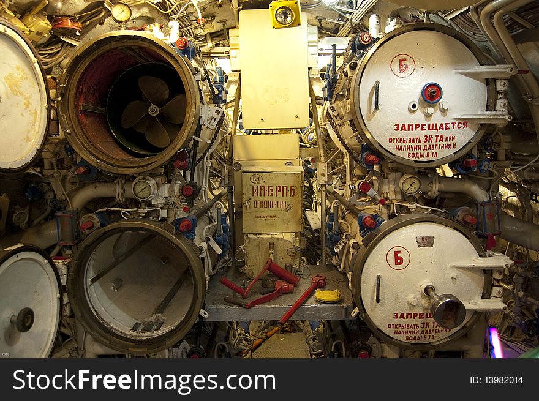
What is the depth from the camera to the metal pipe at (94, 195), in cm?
265.6
